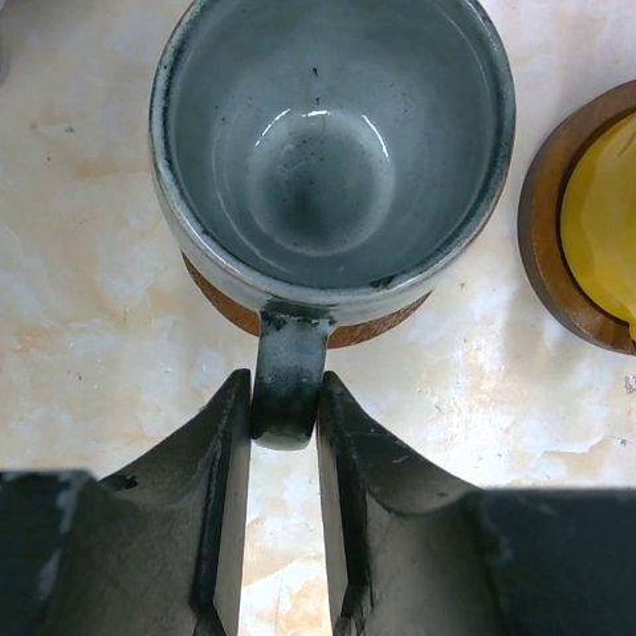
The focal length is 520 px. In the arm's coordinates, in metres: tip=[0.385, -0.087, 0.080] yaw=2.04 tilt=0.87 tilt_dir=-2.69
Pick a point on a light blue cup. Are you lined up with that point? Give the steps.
Light blue cup: pixel (333, 135)
Where the gripper would land, going straight down: (285, 385)
Error right in the picture ≈ 0.014 m
Error up in the picture ≈ 0.070 m
Picture right, in the arm's axes = (cos(yaw), sin(yaw)) = (cos(2.04), sin(2.04)) = (-0.452, 0.892)
Picture up, in the arm's axes = (-sin(yaw), cos(yaw)) = (-0.892, -0.452)
Move = error right × picture right + error up × picture up = 0.014 × (-0.452, 0.892) + 0.070 × (-0.892, -0.452) = (-0.069, -0.019) m
Goal = tip + move = (0.385, -0.087) + (-0.069, -0.019) = (0.316, -0.106) m
Length of the move = √((-0.069)² + (-0.019)²) = 0.072 m
Lined up (within 0.02 m)? 0.072 ≥ 0.02, so no
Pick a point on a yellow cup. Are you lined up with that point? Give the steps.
Yellow cup: pixel (630, 208)
Where the gripper would land, going straight down: (285, 385)
Error right in the picture ≈ 0.104 m
Error up in the picture ≈ 0.053 m
Picture right, in the arm's axes = (cos(yaw), sin(yaw)) = (cos(2.04), sin(2.04)) = (-0.452, 0.892)
Picture up, in the arm's axes = (-sin(yaw), cos(yaw)) = (-0.892, -0.452)
Move = error right × picture right + error up × picture up = 0.104 × (-0.452, 0.892) + 0.053 × (-0.892, -0.452) = (-0.094, 0.069) m
Goal = tip + move = (0.385, -0.087) + (-0.094, 0.069) = (0.291, -0.018) m
Length of the move = √((-0.094)² + 0.069²) = 0.117 m
Lined up (within 0.02 m)? 0.117 ≥ 0.02, so no
